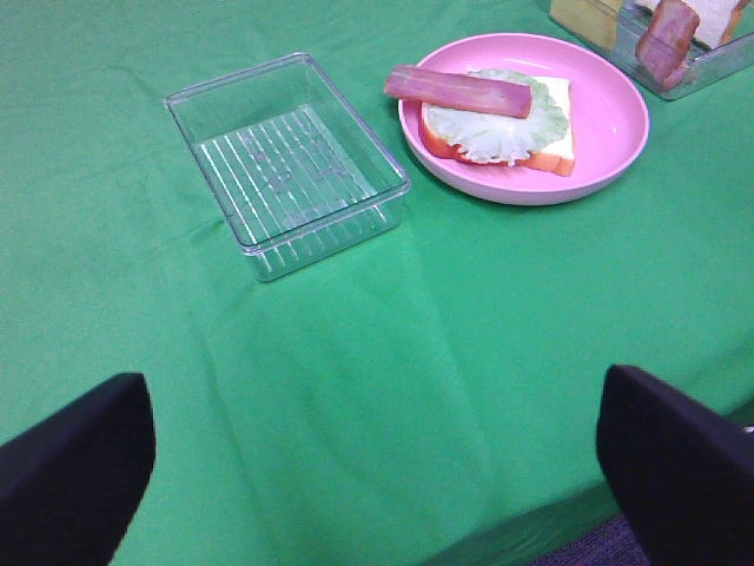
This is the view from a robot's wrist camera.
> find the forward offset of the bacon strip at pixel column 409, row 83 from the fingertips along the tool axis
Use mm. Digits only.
432
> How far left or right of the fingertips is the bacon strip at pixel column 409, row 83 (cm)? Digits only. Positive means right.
3.7
